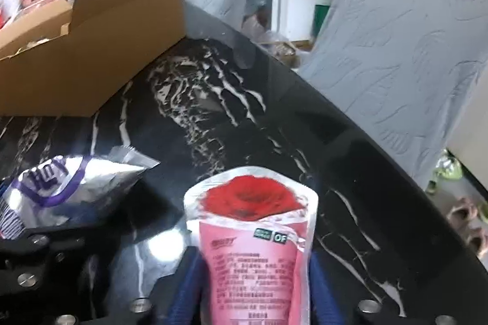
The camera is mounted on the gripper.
Relative to the red rose at (247,198), where is the pink rose pack at (250,220) along the camera's left/right, up/down and forward/back axes? Use centimetres. Count left and down and forward as positive. Format: JSON -> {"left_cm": -0.2, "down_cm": 1.0, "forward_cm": -1.0}
Horizontally, relative to the red rose, is the cardboard box at (127,14) left or right in the picture? Format: JSON -> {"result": "left"}
To place the pink rose pack at the cardboard box at (127,14), would a person move it down or up in the picture? Format: JSON -> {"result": "up"}
